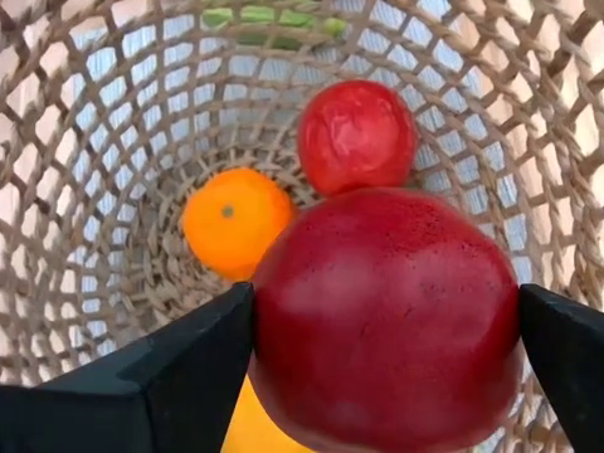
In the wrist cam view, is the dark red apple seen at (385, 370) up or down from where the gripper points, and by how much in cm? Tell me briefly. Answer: 0.5 centimetres down relative to the gripper axis.
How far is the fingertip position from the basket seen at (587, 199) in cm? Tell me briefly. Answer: 12.4 centimetres, roughly.
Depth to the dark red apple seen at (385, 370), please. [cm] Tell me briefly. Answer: 9.0 centimetres, roughly.
